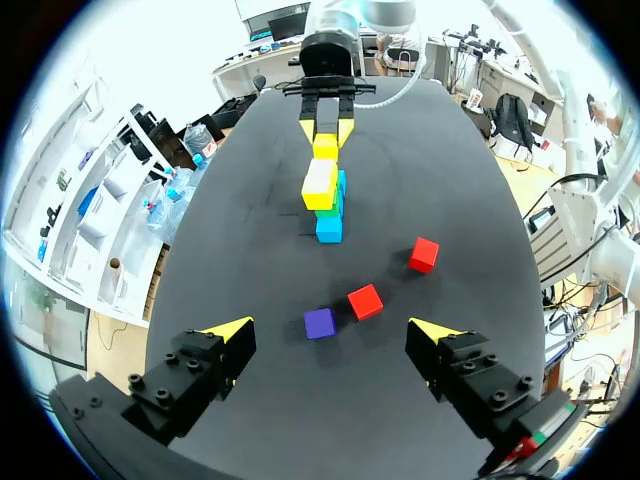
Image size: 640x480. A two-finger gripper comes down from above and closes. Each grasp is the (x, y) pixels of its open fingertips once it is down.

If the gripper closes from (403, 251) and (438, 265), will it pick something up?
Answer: Yes

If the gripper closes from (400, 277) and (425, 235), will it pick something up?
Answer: Yes

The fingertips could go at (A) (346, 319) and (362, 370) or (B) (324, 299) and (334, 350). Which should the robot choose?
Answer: B

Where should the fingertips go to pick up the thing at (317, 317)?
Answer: [[302, 328], [344, 322]]

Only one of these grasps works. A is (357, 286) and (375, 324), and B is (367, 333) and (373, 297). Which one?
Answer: A

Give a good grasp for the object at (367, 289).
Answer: [[345, 314], [384, 295]]

